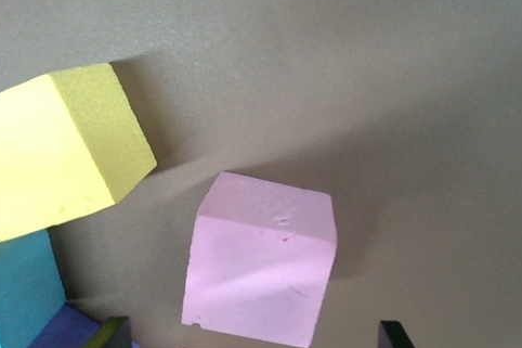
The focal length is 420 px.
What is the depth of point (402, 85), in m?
0.219
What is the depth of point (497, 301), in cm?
26.2
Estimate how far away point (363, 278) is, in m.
0.259
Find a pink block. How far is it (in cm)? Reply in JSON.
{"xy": [262, 254], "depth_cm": 18.8}
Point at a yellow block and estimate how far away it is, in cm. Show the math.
Pixel: (43, 154)
Edges: (15, 87), (70, 219)
Span in the image = √((70 − 15)² + (219 − 87)²) = 143 px
True span ≈ 5.9 cm
Distance from the camera = focal length × true span ÷ span in the image = 420 × 5.9 ÷ 143 = 17.3 cm
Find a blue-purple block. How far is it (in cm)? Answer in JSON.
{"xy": [69, 330], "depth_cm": 25.9}
